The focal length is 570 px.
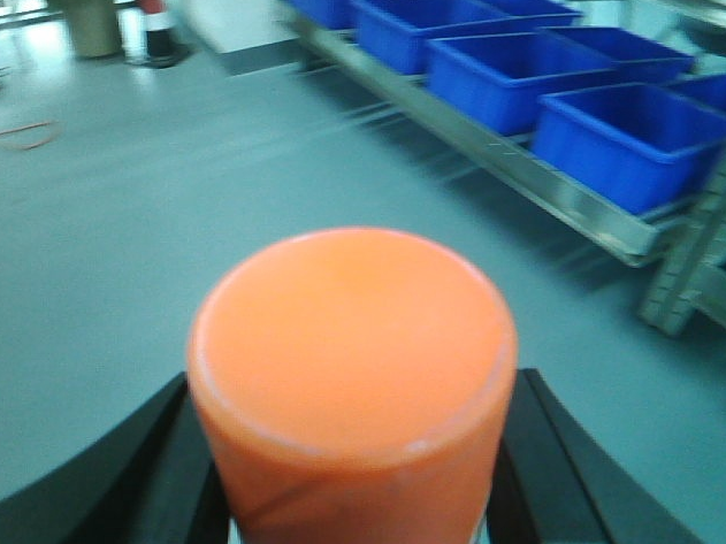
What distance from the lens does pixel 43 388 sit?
137.4cm

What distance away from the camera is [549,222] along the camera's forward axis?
1.853 metres

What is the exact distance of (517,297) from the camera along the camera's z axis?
5.314 ft

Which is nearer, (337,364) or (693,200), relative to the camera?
(337,364)

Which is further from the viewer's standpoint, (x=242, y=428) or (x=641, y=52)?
(x=641, y=52)

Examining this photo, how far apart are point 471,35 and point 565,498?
1887 mm

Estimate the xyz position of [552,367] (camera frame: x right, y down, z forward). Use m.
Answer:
(0.474, 0.238, 1.453)

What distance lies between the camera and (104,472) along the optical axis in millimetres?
86

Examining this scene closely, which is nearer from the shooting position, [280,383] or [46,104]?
[280,383]

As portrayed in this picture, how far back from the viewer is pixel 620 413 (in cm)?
137.3

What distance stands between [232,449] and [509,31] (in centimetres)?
199.4

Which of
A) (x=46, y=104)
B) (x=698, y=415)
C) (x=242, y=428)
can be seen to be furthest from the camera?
(x=46, y=104)

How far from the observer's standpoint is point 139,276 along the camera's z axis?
164.1cm

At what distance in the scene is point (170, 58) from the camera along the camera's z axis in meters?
2.549

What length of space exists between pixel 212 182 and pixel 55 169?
571 millimetres

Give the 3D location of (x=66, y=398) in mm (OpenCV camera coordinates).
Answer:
(-704, 300, 1356)

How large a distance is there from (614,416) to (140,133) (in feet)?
6.198

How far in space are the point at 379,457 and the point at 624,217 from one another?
1381 millimetres

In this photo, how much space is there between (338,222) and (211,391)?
175.0 centimetres

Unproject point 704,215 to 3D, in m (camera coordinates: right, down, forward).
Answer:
(0.777, -0.130, 1.318)

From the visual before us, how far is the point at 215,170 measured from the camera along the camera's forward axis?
6.667ft

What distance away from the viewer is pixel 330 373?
0.280ft

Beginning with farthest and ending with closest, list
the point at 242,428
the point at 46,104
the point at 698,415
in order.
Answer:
the point at 46,104 > the point at 698,415 > the point at 242,428
